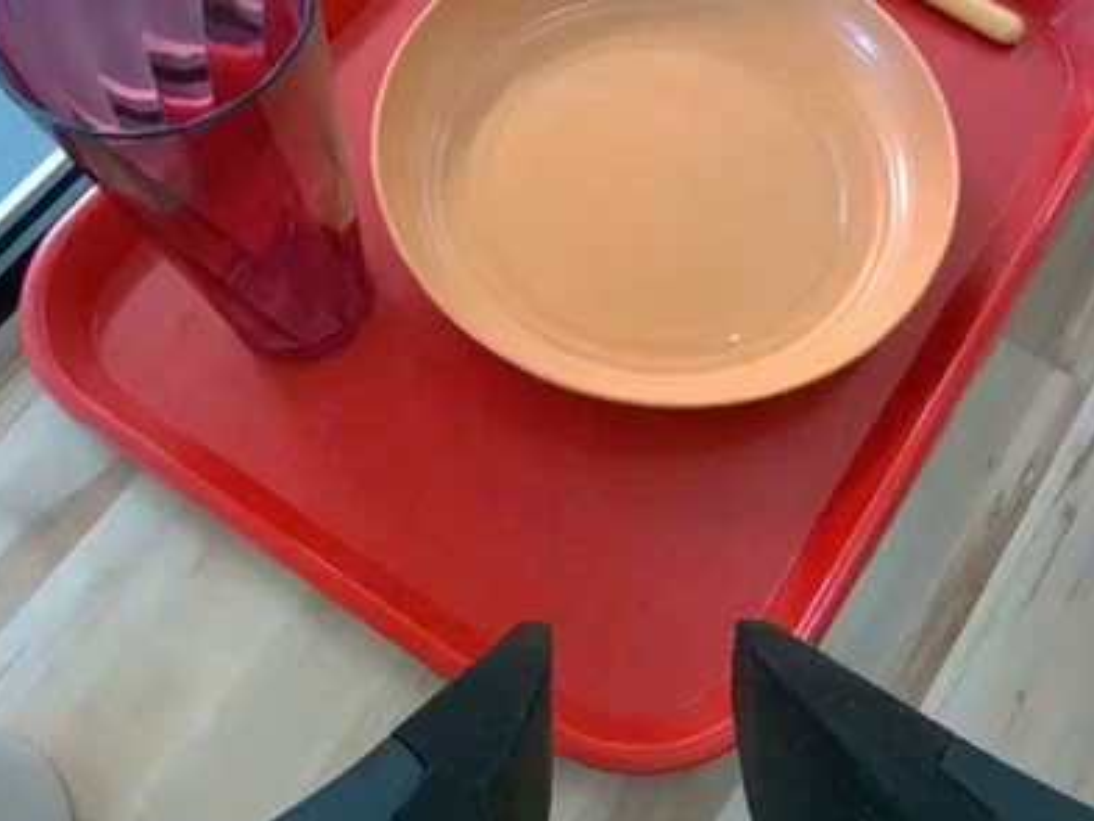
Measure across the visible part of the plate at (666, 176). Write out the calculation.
Physical size ~ 23.9 cm
Edges: (382, 203), (956, 203)
Size in the image = 956 - 382 = 574 px
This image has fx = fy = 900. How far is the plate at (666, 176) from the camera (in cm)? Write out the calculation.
Depth = focal length * physical size / size in the image = 900 * 23.9 / 574 = 37.5 cm
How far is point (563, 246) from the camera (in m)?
0.401
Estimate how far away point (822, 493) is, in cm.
37.2
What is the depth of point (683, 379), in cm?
36.7
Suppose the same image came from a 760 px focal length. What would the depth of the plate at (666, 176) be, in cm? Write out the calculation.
Depth = focal length * physical size / size in the image = 760 * 23.9 / 574 = 31.6 cm
